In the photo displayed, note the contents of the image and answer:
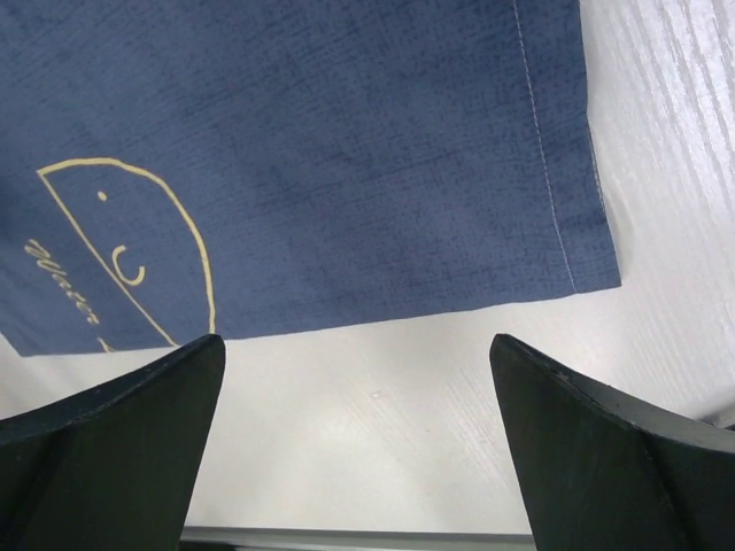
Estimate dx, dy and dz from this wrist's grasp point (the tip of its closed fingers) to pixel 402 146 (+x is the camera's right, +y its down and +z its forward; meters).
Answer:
(0.020, -0.081, 0.056)

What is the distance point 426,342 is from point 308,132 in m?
0.138

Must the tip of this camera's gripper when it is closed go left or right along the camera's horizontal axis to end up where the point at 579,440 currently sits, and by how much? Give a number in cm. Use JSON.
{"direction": "right", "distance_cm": 4.6}

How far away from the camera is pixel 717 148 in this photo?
0.552 feet

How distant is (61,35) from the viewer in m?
0.229

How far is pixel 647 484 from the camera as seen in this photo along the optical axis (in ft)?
0.222

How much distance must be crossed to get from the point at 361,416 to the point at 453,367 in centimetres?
9.6

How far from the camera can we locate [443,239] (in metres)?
0.225

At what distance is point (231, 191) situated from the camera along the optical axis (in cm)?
25.0

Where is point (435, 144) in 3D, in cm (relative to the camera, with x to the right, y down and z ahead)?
(3.0, -6.0, 20.0)

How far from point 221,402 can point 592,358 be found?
11.70 inches

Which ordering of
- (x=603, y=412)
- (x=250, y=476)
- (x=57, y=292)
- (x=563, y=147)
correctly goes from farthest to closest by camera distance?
(x=250, y=476)
(x=57, y=292)
(x=563, y=147)
(x=603, y=412)

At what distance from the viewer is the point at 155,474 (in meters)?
0.100

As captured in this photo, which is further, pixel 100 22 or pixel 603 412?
pixel 100 22

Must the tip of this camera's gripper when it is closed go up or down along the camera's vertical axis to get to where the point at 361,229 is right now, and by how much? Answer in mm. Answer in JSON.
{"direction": "up", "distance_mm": 46}

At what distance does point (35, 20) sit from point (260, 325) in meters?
0.208

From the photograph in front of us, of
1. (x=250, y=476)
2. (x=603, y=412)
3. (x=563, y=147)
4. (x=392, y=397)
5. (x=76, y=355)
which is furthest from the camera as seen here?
(x=250, y=476)

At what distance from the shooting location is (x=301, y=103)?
8.17 inches

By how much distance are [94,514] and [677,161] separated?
21.4cm

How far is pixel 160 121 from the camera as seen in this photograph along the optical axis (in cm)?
23.9

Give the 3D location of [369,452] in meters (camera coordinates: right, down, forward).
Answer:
(0.002, 0.141, 0.364)

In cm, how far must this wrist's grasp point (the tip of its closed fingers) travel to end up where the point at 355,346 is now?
14.7

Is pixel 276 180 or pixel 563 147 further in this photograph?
pixel 276 180

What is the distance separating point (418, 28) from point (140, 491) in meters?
0.179

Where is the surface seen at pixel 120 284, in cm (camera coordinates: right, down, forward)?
(-18.5, 0.3, 33.4)

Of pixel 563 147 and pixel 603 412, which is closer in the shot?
pixel 603 412

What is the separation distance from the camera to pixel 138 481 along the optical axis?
0.304ft
